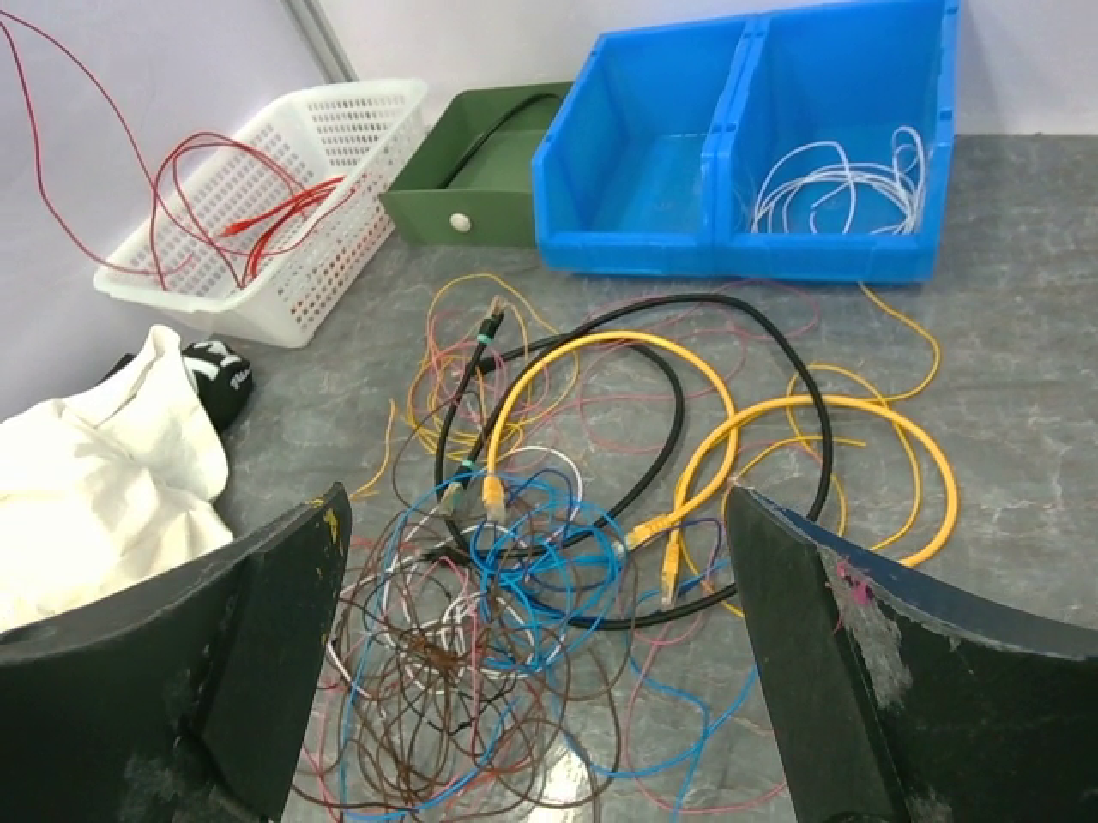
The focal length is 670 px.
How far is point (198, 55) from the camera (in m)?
0.74
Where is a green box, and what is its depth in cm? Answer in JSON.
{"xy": [486, 201], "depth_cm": 63.1}
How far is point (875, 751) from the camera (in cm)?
8.4
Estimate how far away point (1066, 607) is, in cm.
35.4
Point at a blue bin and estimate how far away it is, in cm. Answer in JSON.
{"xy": [645, 180], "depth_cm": 66.8}
